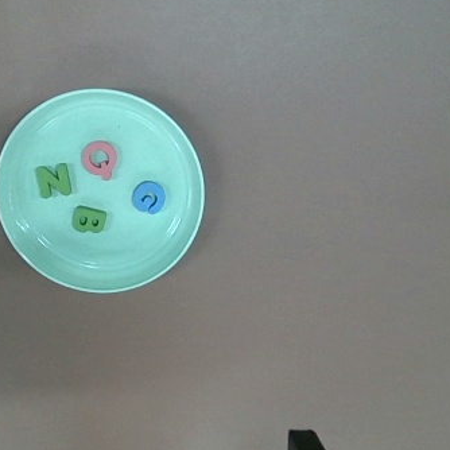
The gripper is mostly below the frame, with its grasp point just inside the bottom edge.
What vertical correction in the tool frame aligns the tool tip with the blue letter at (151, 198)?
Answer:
70 millimeters up
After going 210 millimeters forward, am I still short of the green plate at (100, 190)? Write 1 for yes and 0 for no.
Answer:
1
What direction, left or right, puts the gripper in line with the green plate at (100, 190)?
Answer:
left
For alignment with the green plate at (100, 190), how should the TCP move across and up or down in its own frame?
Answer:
53 millimeters left; 78 millimeters up
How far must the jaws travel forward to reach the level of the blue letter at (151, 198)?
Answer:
363 millimeters
